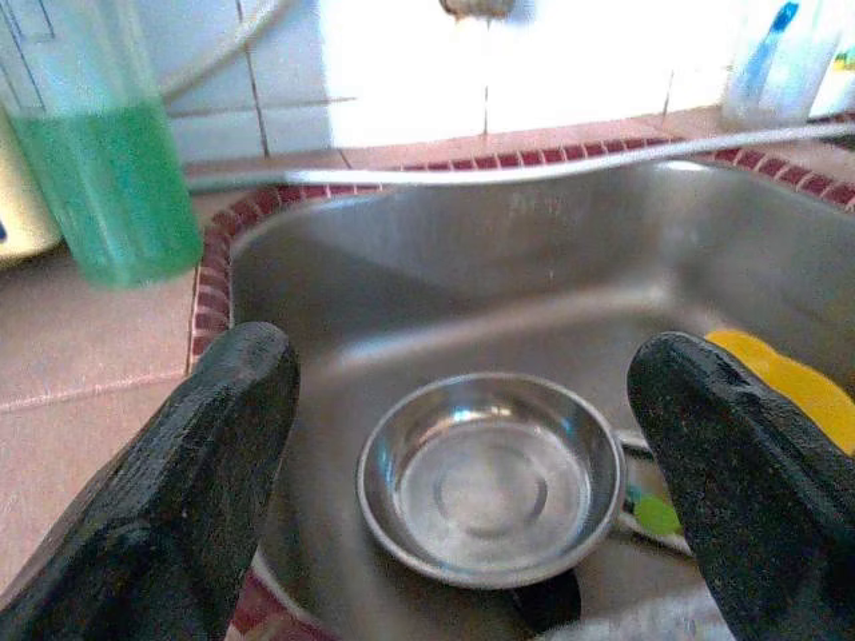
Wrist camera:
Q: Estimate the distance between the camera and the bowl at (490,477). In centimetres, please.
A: 36.0
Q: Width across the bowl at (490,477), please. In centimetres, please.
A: 16.2
